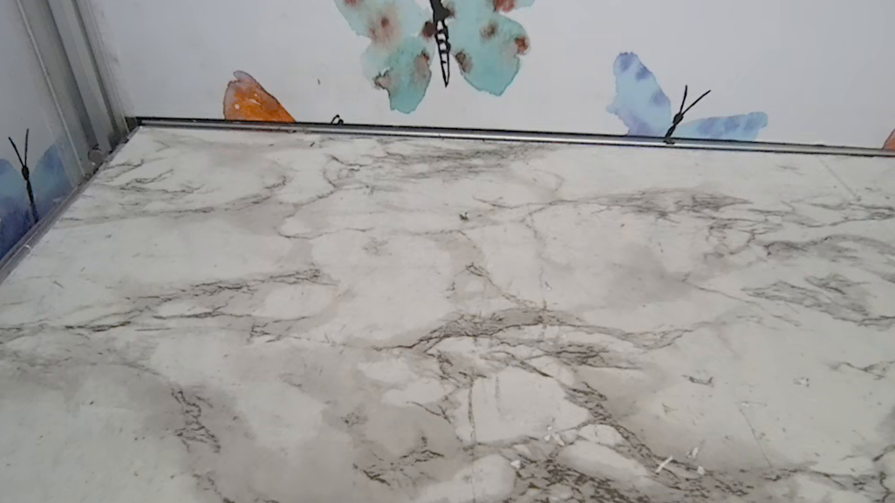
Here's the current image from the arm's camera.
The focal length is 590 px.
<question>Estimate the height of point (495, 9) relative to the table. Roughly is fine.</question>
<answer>About 0.08 m</answer>
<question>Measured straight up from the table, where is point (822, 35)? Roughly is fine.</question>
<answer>About 0.07 m</answer>
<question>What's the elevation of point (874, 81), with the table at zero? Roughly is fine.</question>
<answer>About 0.04 m</answer>
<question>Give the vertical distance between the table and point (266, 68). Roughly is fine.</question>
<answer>About 0.03 m</answer>
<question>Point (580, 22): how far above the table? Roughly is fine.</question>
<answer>About 0.07 m</answer>
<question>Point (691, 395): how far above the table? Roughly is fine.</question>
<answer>About 0.00 m</answer>
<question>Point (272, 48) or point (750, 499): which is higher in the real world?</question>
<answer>Point (272, 48)</answer>
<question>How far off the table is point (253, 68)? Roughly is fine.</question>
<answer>About 0.03 m</answer>
